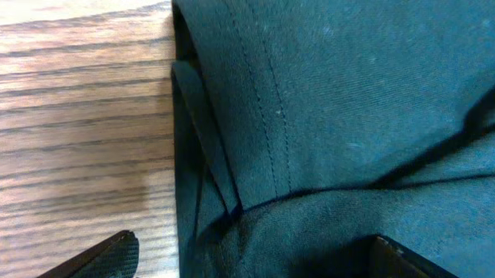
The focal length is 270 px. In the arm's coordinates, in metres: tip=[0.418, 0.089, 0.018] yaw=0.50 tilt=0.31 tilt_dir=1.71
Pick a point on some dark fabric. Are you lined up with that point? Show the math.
Dark fabric: pixel (348, 98)
Where the gripper would land: (251, 238)
Error right in the picture ≈ 0.039 m
Error up in the picture ≈ 0.052 m
Picture right, in the arm's axes = (cos(yaw), sin(yaw)) = (cos(0.50), sin(0.50)) = (0.878, 0.479)
Picture up, in the arm's axes = (-sin(yaw), cos(yaw)) = (-0.479, 0.878)
Move = error right · picture right + error up · picture up = 0.039 · (0.878, 0.479) + 0.052 · (-0.479, 0.878) = (0.009, 0.064) m
Goal = tip + move = (0.418, 0.089) + (0.009, 0.064) = (0.427, 0.153) m
Length of the move = √(0.009² + 0.064²) = 0.065 m
Lined up (within 0.02 m)? 0.065 ≥ 0.02, so no
